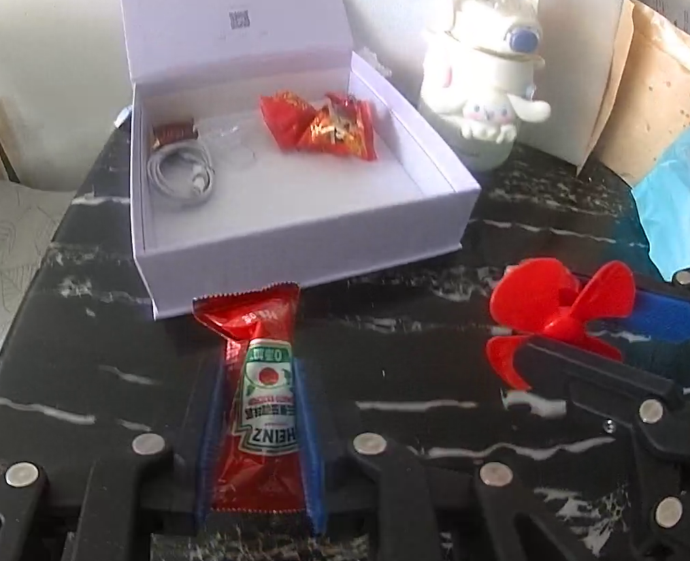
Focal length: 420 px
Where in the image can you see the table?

(409, 303)

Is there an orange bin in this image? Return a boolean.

False

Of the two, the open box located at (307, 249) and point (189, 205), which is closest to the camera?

The open box located at (307, 249), I think.

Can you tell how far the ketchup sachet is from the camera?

Somewhere near 10.7 centimeters.

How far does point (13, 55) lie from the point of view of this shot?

Roughly 51.0 centimeters from the viewpoint.

